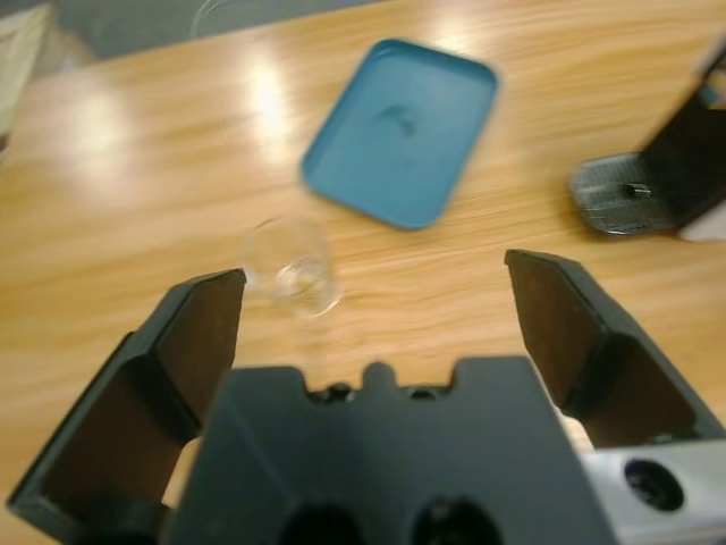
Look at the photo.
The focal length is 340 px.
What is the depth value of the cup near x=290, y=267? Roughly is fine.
approx. 35 centimetres

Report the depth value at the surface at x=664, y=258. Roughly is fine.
approx. 33 centimetres

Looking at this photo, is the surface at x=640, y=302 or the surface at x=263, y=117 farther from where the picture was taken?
the surface at x=263, y=117

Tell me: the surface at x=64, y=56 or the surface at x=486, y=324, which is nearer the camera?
the surface at x=486, y=324

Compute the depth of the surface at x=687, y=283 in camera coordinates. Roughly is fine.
approx. 32 centimetres

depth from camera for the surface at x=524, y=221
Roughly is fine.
approx. 35 centimetres

